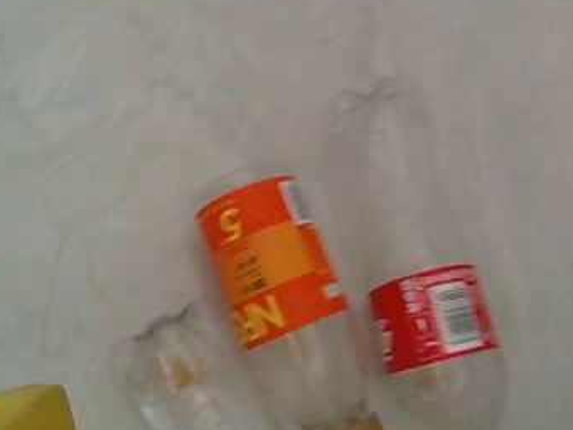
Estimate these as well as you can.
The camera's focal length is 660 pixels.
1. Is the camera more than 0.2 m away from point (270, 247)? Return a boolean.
True
